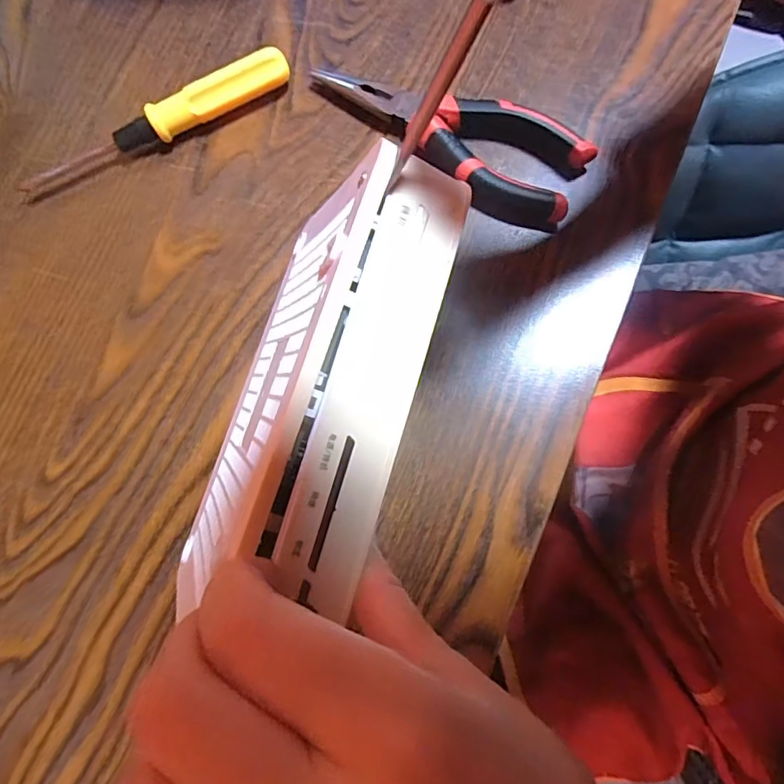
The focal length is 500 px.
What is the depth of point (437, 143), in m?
0.263
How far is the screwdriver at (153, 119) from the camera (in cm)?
27.9
